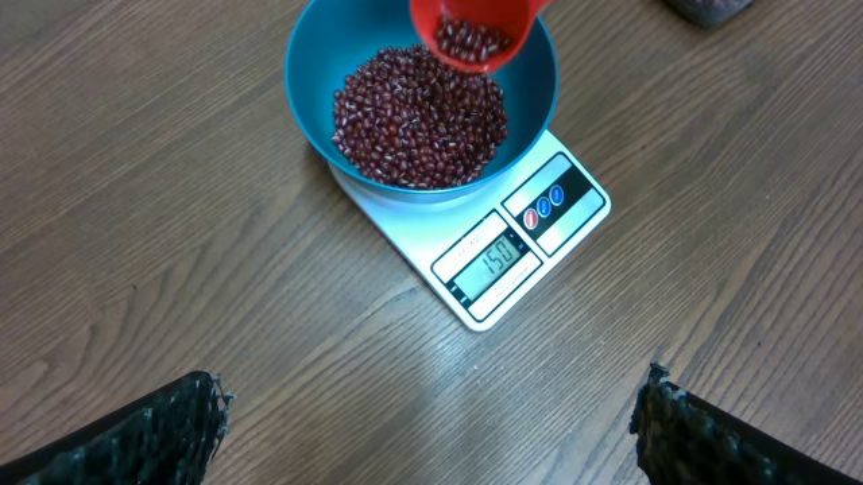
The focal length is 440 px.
Q1. gripper has to go right for the white scale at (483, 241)?
A1. Yep

Q2. Tell me if the tool tip is pointed at the blue bowl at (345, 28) with no more than 40mm of miss.
A2. Nope

Q3. Going 400mm along the direction the fingers point: short of the blue bowl still?
A3. Nope

Q4. Looking at this photo, what's the depth of the white scale? Tell me briefly.
A4. Its depth is about 325mm.

